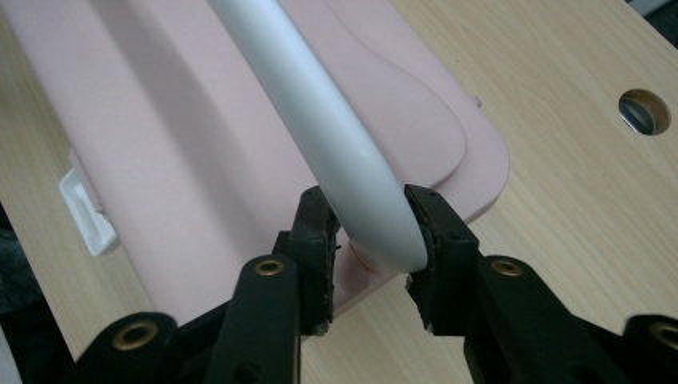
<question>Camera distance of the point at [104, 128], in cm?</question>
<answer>15.7 cm</answer>
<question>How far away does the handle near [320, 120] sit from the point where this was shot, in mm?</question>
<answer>70 mm</answer>
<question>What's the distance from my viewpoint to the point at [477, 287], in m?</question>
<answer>0.069 m</answer>
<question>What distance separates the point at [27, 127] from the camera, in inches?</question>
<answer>11.5 in</answer>
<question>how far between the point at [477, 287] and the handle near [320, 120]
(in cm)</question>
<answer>4.6 cm</answer>
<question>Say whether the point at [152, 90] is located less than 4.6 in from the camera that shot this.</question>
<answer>No</answer>
